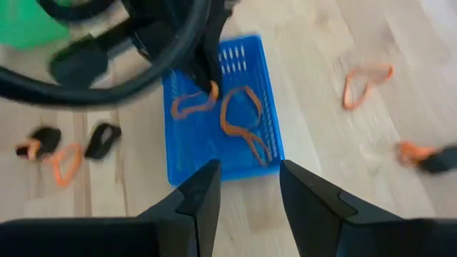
- From the wrist camera view, how far is the blue basket at column 198, row 143 from the fingertips?
[A] 273 millimetres
[B] 602 millimetres
[C] 184 millimetres
[D] 406 millimetres
- [C]
- From the wrist camera view, how far is the green basket at column 31, row 29 from the fingertips?
[A] 132 millimetres
[B] 233 millimetres
[C] 75 millimetres
[D] 411 millimetres
- [D]
